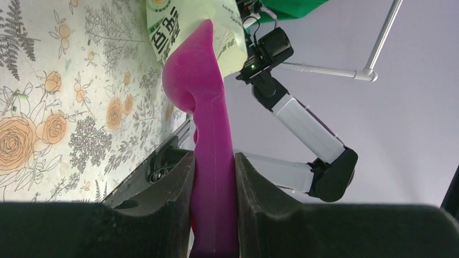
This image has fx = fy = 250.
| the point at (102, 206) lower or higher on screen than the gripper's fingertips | lower |
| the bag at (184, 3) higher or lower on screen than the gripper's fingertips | higher |
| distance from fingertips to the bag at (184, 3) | 21.8 centimeters |
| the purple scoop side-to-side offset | 1.7 centimeters to the left |
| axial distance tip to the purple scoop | 5.4 centimeters |
